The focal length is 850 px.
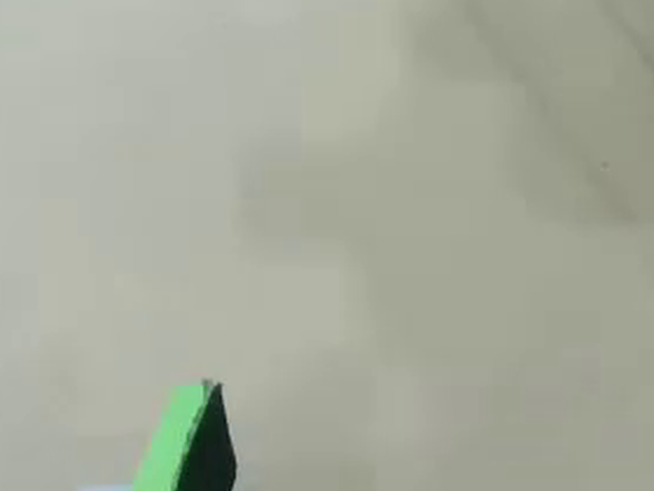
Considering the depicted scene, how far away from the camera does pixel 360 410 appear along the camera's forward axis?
0.881 ft

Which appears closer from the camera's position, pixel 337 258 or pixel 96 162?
pixel 337 258

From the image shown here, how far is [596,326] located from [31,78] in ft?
0.733

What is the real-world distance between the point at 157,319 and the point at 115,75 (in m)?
0.089

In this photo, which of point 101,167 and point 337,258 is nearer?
point 337,258

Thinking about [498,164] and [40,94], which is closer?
[498,164]

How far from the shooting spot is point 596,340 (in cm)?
25.0

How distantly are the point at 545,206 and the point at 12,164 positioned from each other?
0.196 meters

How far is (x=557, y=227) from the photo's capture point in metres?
0.255

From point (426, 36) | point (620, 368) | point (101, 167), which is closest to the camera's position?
point (620, 368)

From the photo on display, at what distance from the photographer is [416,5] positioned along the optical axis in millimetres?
270

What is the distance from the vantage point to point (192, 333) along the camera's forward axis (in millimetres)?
284

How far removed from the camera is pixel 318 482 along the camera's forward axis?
27.1 cm

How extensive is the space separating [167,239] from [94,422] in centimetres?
7.2

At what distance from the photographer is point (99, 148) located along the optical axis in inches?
11.73

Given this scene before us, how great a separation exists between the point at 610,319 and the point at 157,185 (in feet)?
0.519

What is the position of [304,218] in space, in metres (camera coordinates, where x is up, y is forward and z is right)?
(0.009, 0.276, -0.007)

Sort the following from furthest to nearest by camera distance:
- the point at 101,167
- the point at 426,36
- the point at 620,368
the point at 101,167
the point at 426,36
the point at 620,368

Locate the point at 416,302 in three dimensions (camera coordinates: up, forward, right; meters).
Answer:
(-0.018, 0.265, 0.028)

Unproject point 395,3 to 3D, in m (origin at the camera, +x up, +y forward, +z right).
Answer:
(0.080, 0.272, 0.022)

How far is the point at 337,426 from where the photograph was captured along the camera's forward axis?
0.270 m

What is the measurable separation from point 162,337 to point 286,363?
1.78 inches

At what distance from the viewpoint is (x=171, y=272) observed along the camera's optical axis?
0.944 ft
